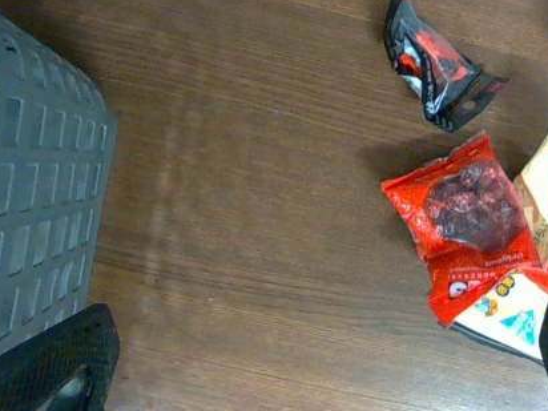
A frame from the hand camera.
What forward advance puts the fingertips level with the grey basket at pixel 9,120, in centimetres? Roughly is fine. Still 14cm.
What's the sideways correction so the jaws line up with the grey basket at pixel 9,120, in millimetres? From here, 164mm to the left.
